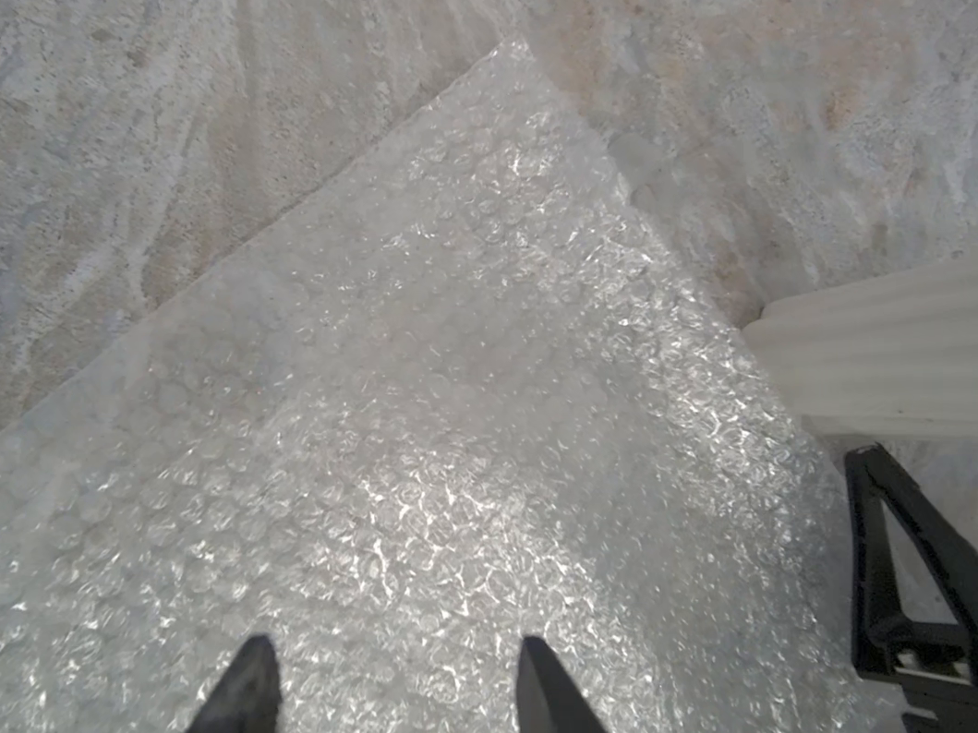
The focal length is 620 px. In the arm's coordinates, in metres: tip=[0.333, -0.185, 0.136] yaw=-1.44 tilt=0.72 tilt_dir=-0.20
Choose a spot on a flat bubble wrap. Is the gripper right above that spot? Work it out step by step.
Flat bubble wrap: pixel (387, 417)
Where the gripper would land: (301, 541)
Error right in the picture ≈ 0.029 m
Error up in the picture ≈ 0.039 m
Picture right, in the arm's axes = (cos(yaw), sin(yaw)) = (cos(-1.44), sin(-1.44)) = (0.130, -0.991)
Picture up, in the arm's axes = (-sin(yaw), cos(yaw)) = (0.991, 0.130)
Move = error right · picture right + error up · picture up = 0.029 · (0.130, -0.991) + 0.039 · (0.991, 0.130) = (0.042, -0.024) m
Goal = tip + move = (0.333, -0.185) + (0.042, -0.024) = (0.375, -0.209) m
Distance to move = √(0.042² + (-0.024)²) = 0.048 m
Lined up (within 0.02 m)? 0.048 ≥ 0.02, so no
